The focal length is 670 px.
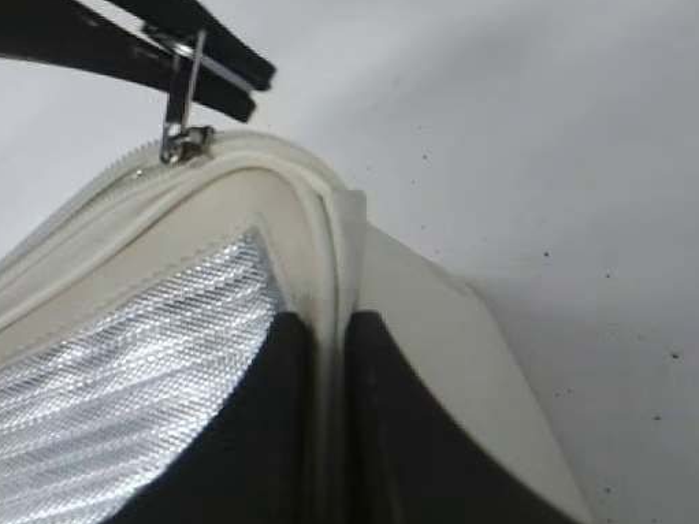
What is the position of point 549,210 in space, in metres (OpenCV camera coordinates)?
(0.070, -0.018, 0.238)

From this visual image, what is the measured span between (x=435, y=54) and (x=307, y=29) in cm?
6.8

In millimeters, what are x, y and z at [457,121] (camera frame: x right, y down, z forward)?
(42, -55, 261)

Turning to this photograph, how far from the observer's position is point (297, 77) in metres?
0.302

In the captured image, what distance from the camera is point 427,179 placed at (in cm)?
26.2

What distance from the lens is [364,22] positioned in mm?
292

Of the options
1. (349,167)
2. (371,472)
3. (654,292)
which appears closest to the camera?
(371,472)

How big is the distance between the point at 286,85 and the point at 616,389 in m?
0.187

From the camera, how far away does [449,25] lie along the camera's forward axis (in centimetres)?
27.2

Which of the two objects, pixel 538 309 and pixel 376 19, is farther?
pixel 376 19

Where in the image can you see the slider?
[183,140]

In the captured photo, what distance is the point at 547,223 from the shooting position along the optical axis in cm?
23.7

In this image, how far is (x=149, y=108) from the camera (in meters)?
0.338

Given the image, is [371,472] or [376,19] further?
[376,19]

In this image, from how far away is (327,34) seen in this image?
0.299 m

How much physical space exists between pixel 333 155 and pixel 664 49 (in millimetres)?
130

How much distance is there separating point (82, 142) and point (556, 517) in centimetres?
34.1

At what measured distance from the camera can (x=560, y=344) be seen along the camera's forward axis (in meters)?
0.229
